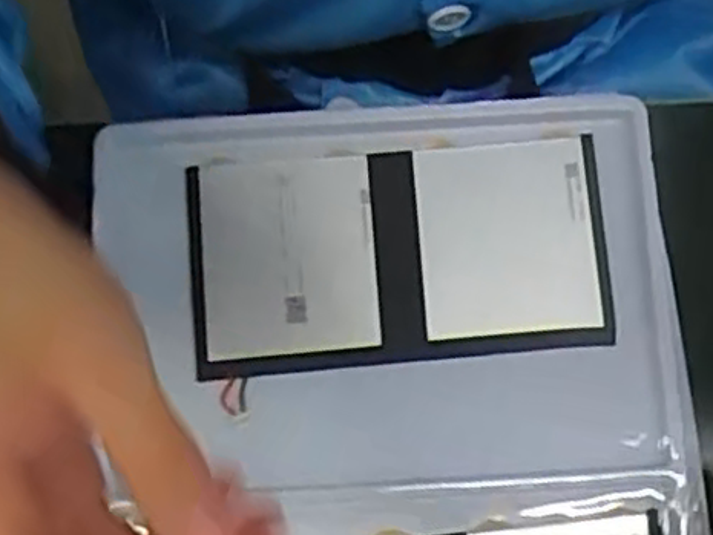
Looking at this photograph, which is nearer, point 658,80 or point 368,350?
point 368,350

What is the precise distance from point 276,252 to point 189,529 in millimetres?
194

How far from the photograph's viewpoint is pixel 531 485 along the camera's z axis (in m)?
0.400

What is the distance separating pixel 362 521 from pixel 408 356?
0.069 metres

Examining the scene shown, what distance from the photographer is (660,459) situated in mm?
393

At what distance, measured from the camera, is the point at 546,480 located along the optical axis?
40.0cm

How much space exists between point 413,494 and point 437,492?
10 millimetres

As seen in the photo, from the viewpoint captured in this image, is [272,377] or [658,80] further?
[658,80]

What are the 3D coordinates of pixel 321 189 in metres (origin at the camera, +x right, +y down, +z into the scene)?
(-0.015, -0.034, 0.428)

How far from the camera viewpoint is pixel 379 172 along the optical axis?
1.399 ft

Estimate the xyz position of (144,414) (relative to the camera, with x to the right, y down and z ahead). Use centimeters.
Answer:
(-5.2, 3.6, 24.6)

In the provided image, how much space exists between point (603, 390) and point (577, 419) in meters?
0.016

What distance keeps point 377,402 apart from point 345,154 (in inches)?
4.26

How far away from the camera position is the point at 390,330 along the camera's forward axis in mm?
414

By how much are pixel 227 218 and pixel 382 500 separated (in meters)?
0.135

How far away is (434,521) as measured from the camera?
399mm

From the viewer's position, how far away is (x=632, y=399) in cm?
40.1

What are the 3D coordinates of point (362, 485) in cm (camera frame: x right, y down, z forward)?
(0.2, 8.8, 39.9)

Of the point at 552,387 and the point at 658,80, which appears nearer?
the point at 552,387

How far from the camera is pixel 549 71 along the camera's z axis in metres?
0.515

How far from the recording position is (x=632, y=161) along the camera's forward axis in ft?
1.372
